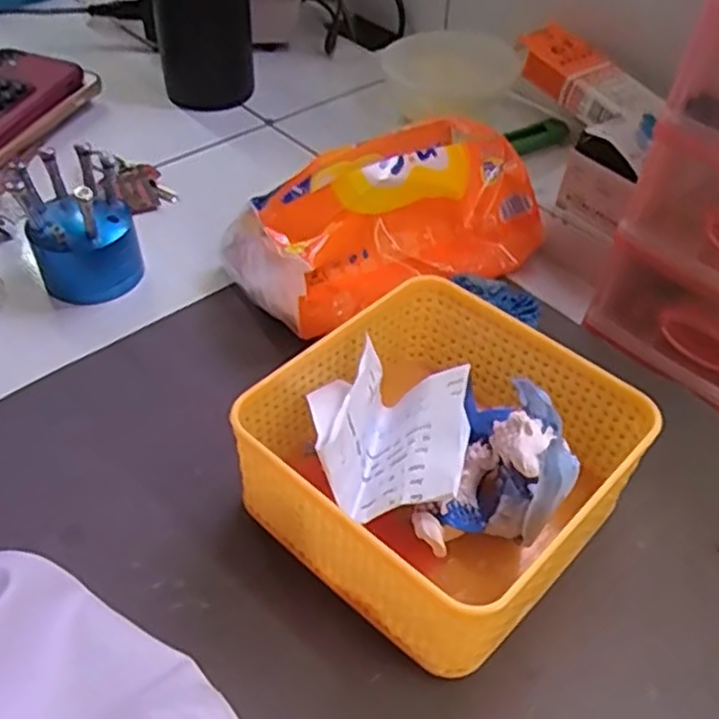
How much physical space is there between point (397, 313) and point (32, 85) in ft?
1.219

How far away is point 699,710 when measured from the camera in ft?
0.864

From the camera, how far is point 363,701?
264mm

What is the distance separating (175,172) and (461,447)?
0.346m

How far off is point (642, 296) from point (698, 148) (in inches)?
3.75

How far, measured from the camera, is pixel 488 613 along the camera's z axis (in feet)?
0.743

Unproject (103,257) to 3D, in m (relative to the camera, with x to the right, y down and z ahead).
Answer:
(-0.143, -0.055, 0.407)

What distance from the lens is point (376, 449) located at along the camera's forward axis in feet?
1.084

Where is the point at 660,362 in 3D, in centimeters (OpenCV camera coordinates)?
(16.2, 0.3, 39.3)

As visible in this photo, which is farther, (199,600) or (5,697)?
(199,600)

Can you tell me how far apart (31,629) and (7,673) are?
18mm

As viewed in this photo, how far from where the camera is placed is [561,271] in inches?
17.93

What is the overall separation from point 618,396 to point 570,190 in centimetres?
18.1

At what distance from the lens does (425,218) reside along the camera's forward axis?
41.5 cm

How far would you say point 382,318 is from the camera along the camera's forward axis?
33.8 centimetres

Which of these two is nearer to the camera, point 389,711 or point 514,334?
point 389,711

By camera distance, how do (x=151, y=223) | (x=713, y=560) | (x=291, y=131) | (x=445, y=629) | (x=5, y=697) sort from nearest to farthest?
(x=5, y=697)
(x=445, y=629)
(x=713, y=560)
(x=151, y=223)
(x=291, y=131)

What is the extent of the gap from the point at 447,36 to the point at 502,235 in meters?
0.265

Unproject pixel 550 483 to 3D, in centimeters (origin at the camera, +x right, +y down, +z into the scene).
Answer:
(6.9, 4.6, 25.8)

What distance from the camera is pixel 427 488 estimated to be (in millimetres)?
281

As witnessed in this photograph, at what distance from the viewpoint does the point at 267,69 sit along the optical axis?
0.636m

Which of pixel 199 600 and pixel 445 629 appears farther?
pixel 199 600

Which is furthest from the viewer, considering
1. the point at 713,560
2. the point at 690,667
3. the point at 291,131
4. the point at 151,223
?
the point at 291,131
